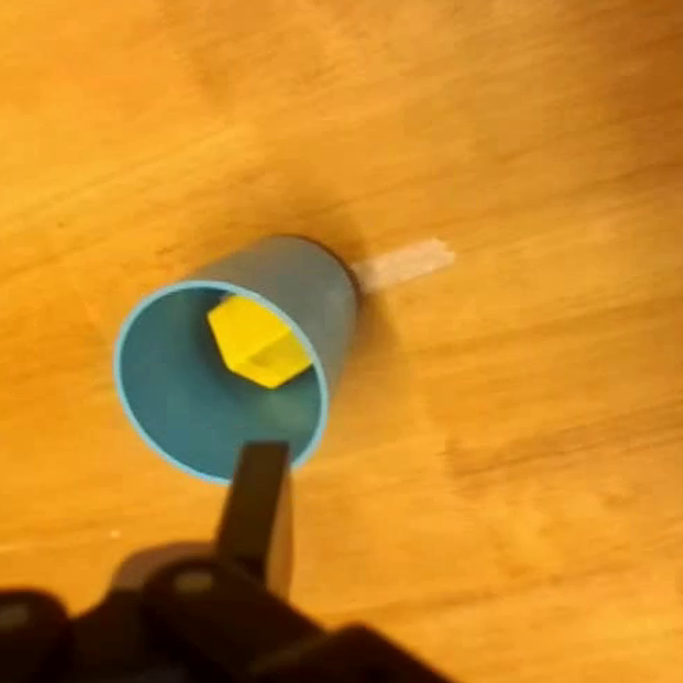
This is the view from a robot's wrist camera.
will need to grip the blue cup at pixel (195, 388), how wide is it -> 0.095 m
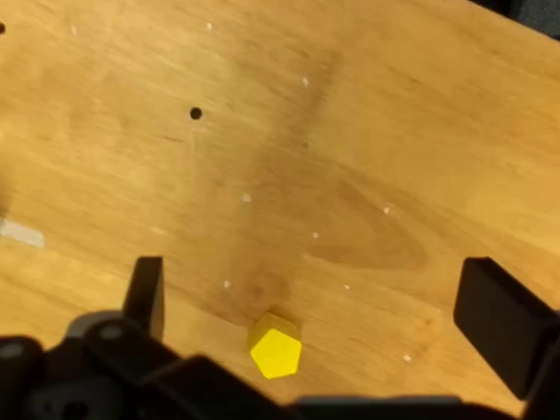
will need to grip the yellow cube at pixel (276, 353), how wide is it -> 0.039 m
